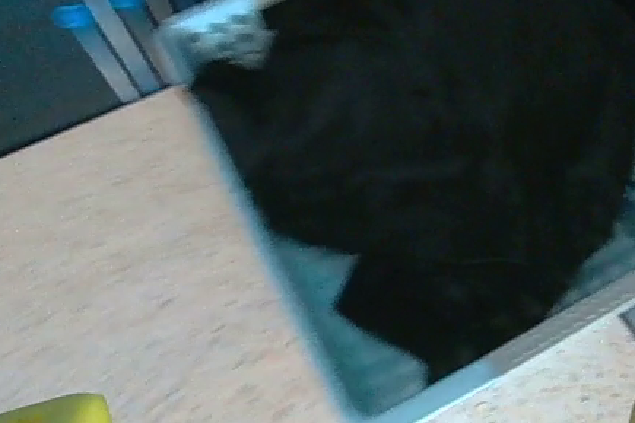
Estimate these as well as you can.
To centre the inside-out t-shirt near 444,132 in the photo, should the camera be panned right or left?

right

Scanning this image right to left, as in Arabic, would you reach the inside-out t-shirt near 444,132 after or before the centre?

before

